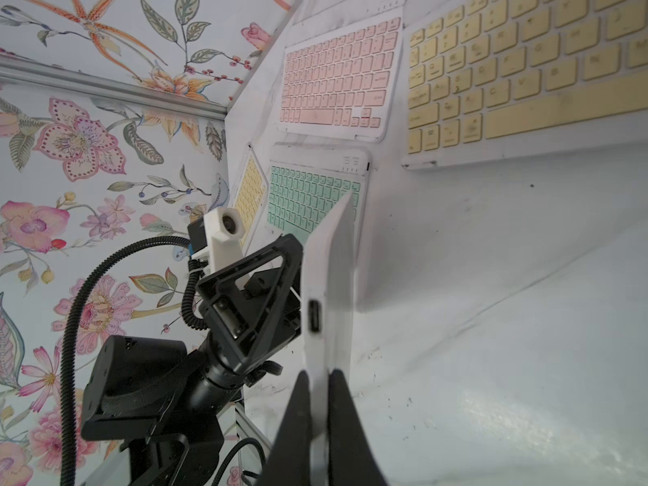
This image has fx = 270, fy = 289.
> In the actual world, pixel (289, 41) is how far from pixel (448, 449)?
0.543 metres or so.
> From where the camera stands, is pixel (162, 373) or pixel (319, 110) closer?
Pixel (162, 373).
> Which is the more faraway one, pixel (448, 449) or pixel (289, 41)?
That's pixel (289, 41).
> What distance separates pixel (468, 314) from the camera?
0.235 metres.
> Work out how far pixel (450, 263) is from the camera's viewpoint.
0.244 metres or so.
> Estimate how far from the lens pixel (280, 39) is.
0.460 metres.
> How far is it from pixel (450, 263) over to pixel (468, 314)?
About 0.043 metres, straight-line.
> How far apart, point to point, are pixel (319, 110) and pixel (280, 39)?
~0.190 metres
